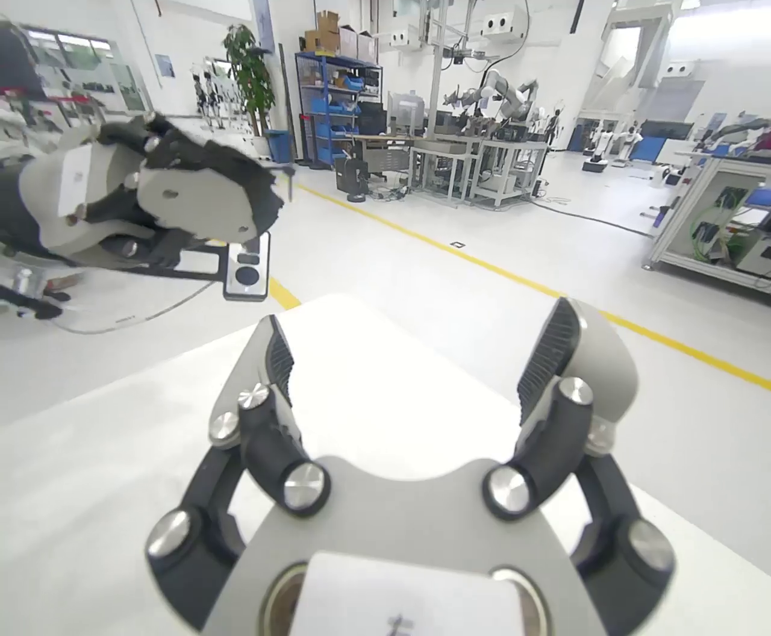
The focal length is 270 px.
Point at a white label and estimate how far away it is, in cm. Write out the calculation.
Location: (349, 595)
Edges: (300, 594), (517, 594)
Apparent size = 517 − 300 = 217 px
Actual size ≈ 3.4 cm
Distance from the camera = focal length × actual size / apparent size = 270 × 3.4 / 217 = 4.2 cm
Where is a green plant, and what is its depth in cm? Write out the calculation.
Location: (247, 65)
Edges: (236, 82), (268, 74)
Apparent size = √((268 − 236)² + (82 − 74)²) = 33 px
Actual size ≈ 51.6 cm
Distance from the camera = focal length × actual size / apparent size = 270 × 51.6 / 33 = 422.2 cm
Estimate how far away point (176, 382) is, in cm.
39.9
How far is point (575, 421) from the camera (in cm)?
6.6
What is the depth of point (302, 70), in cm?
416.4
